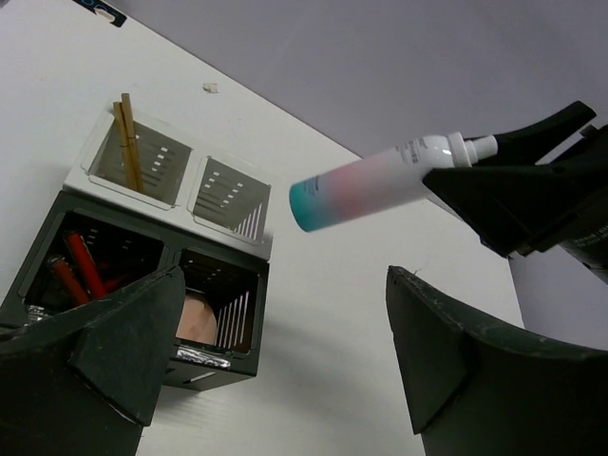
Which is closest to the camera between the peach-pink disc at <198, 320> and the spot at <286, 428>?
the peach-pink disc at <198, 320>
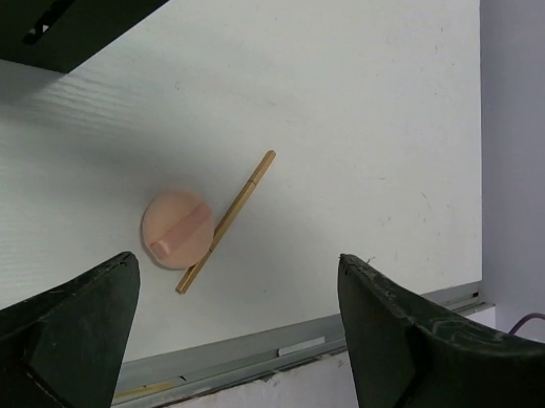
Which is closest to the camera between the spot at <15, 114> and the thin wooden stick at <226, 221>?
the spot at <15, 114>
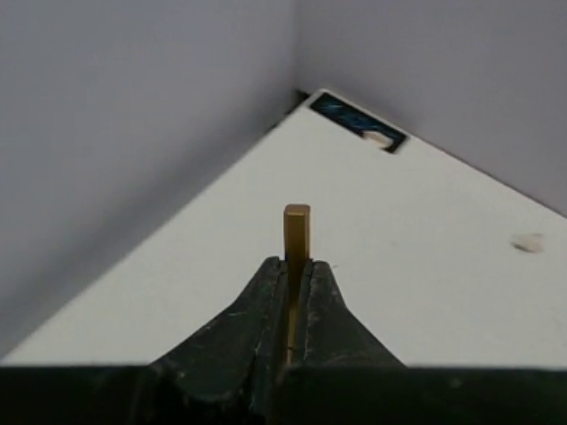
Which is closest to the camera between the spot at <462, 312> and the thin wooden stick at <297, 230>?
the thin wooden stick at <297, 230>
